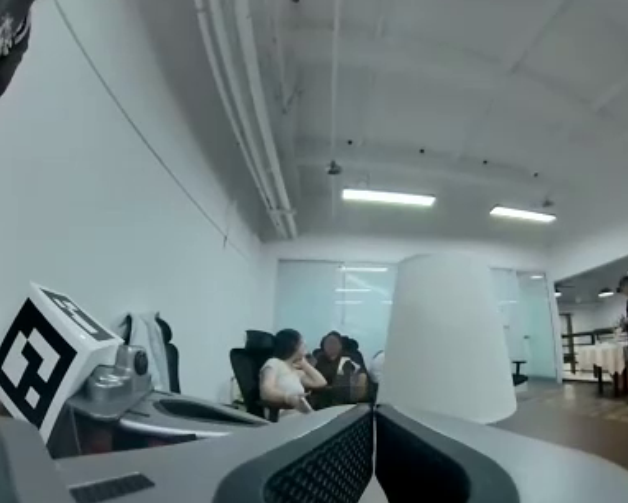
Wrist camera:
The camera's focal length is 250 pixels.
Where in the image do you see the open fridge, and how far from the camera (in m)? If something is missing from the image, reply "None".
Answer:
None
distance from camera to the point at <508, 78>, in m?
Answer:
Roughly 1.82 m.
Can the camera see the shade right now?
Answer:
yes
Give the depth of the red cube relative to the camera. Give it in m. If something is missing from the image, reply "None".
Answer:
None
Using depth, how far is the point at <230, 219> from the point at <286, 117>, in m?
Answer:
It's about 1.23 m.
